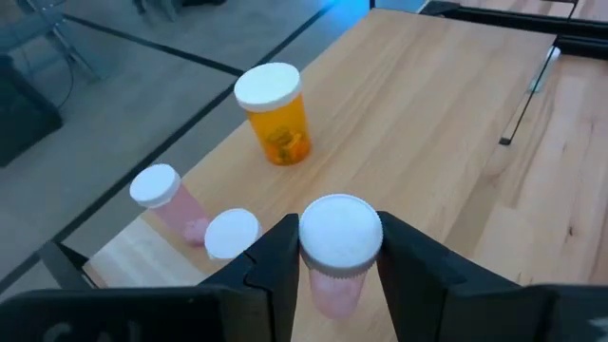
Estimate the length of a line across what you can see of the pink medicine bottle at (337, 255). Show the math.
Physical size ≈ 2.2 cm
Edge pixels: (304, 260), (378, 251)
Size in pixels = sqrt((378 - 304)^2 + (260 - 251)^2) = 75 px
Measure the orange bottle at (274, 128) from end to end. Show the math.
Physical size ≈ 7.5 cm
Edge pixels: (264, 65), (280, 164)
Size in pixels = sqrt((280 - 264)^2 + (164 - 65)^2) = 100 px
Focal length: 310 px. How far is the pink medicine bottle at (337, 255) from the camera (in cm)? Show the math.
Depth = focal length * physical size / size in pixels = 310 * 2.2 / 75 = 9.1 cm
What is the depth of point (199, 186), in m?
0.249
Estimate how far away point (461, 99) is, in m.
0.258
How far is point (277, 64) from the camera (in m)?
0.217
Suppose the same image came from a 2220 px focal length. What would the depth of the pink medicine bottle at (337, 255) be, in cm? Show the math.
Depth = focal length * physical size / size in pixels = 2220 * 2.2 / 75 = 65.1 cm
